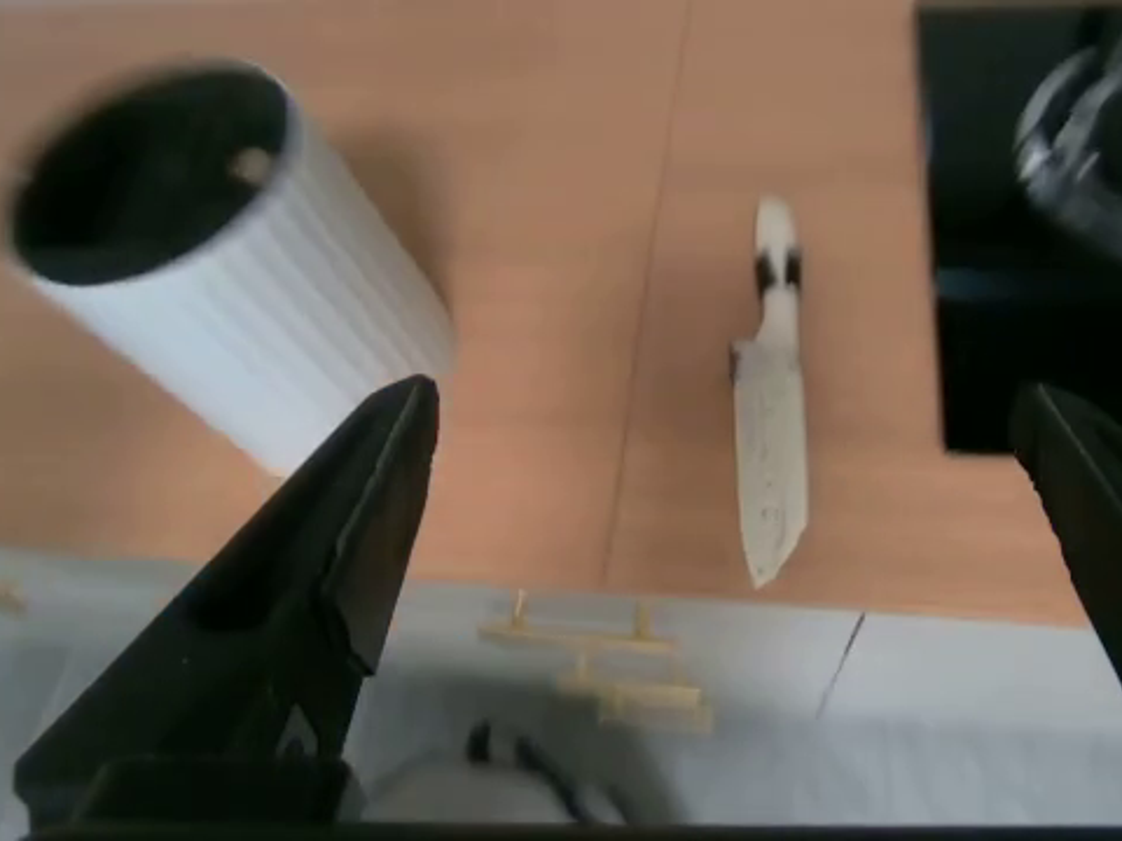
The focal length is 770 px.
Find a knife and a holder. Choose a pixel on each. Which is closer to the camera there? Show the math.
Knife: pixel (767, 433), depth: about 45.2 cm
Holder: pixel (211, 255), depth: about 32.7 cm
Comparison: 32.7 < 45.2
Closer to the camera: holder
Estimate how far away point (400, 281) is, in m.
0.445
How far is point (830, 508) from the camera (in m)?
0.441
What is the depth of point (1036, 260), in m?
0.499
